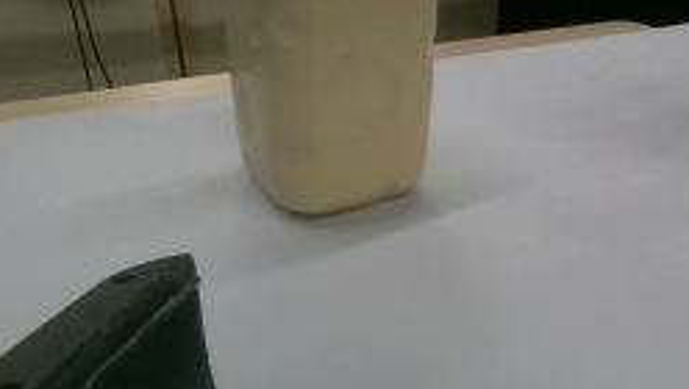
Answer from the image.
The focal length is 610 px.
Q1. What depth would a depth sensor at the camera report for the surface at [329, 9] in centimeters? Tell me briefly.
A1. About 24.6 centimetres.

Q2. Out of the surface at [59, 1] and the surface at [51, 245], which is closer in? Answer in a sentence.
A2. The surface at [51, 245] is closer to the camera.

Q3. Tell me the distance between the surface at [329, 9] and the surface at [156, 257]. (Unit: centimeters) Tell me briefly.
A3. Straight line: 12.9 centimetres.

